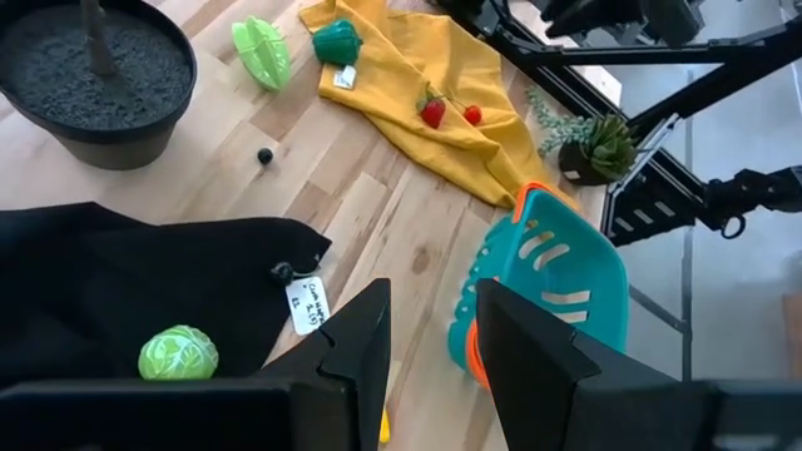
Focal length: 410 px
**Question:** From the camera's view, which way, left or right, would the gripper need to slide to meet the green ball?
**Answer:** Left

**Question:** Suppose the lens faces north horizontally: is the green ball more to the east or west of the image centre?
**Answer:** West

